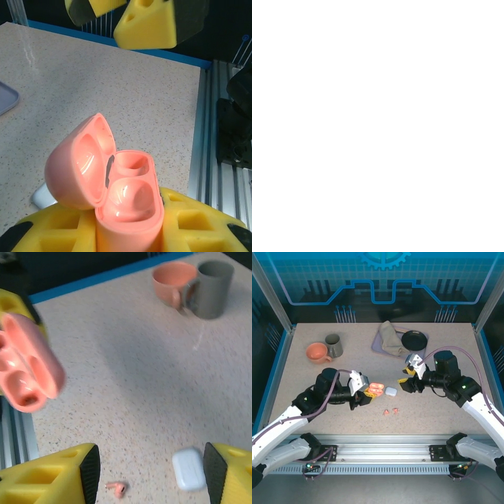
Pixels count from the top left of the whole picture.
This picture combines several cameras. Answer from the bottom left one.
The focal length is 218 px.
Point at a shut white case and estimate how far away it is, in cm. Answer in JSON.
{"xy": [187, 468], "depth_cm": 32.1}
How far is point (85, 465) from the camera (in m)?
0.076
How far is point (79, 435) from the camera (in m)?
0.382
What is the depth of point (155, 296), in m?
0.619
